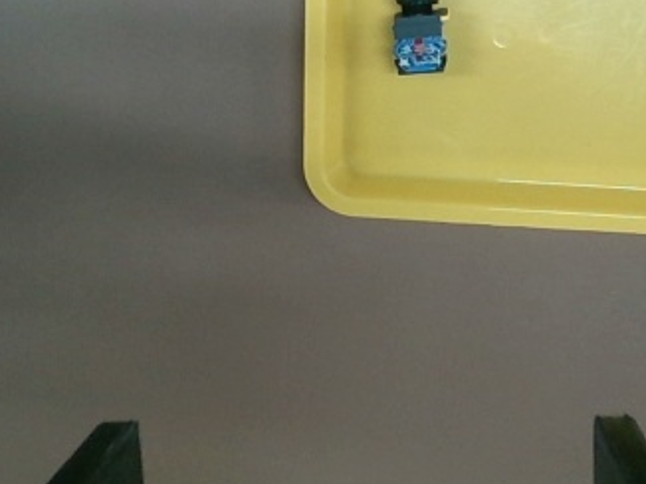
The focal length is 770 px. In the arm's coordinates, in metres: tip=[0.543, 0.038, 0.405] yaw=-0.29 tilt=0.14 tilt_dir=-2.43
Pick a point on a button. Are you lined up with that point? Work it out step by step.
Button: at (415, 18)
Where the gripper would land: (440, 102)
Gap right in the image ≈ -0.015 m
Gap up in the image ≈ 0.062 m
Image right, in the arm's axes = (cos(yaw), sin(yaw)) = (cos(-0.29), sin(-0.29)) = (0.958, -0.286)
Image up, in the arm's axes = (-sin(yaw), cos(yaw)) = (0.286, 0.958)
Move = gap right × image right + gap up × image up = -0.015 × (0.958, -0.286) + 0.062 × (0.286, 0.958) = (0.003, 0.064) m
New position = tip + move = (0.543, 0.038) + (0.003, 0.064) = (0.546, 0.102) m
Length of the move = √(0.003² + 0.064²) = 0.064 m
Lined up (within 0.02 m)? 0.064 ≥ 0.02, so no
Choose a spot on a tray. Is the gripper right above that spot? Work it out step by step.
Tray: at (613, 68)
Where the gripper would land: (440, 102)
Gap right in the image ≈ 0.123 m
Gap up in the image ≈ 0.024 m
Image right, in the arm's axes = (cos(yaw), sin(yaw)) = (cos(-0.29), sin(-0.29)) = (0.958, -0.286)
Image up, in the arm's axes = (-sin(yaw), cos(yaw)) = (0.286, 0.958)
Move = gap right × image right + gap up × image up = 0.123 × (0.958, -0.286) + 0.024 × (0.286, 0.958) = (0.125, -0.012) m
New position = tip + move = (0.543, 0.038) + (0.125, -0.012) = (0.668, 0.026) m
Length of the move = √(0.125² + (-0.012)²) = 0.126 m
Lined up (within 0.02 m)? 0.126 ≥ 0.02, so no
